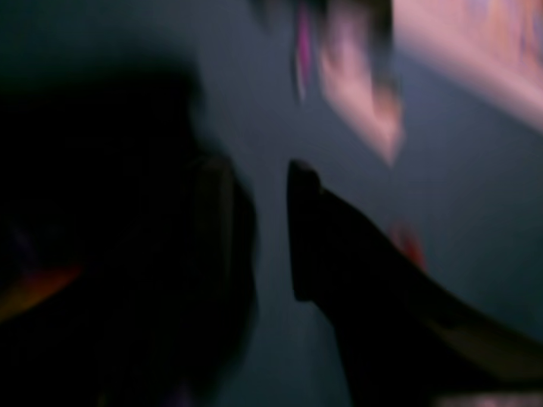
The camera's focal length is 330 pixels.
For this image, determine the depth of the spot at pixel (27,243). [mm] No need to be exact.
230
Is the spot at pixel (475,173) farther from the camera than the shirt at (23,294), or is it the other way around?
spot at pixel (475,173)
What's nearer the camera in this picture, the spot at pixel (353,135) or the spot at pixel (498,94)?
spot at pixel (353,135)
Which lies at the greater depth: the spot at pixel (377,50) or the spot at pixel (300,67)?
spot at pixel (377,50)
